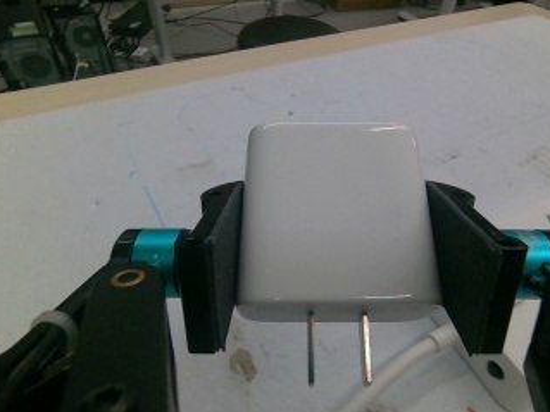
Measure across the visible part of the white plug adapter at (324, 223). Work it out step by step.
Real span ~ 4.9 cm
Edges: (243, 223), (430, 223)
Apparent span = 430 - 243 = 187 px
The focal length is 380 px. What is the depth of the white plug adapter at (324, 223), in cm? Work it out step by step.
Distance from the camera = focal length * real span / apparent span = 380 * 4.9 / 187 = 10.0 cm
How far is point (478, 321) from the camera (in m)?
0.08
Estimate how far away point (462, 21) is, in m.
0.58
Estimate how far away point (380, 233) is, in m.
0.10
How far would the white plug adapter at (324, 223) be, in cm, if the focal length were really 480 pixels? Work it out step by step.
Distance from the camera = focal length * real span / apparent span = 480 * 4.9 / 187 = 12.6 cm
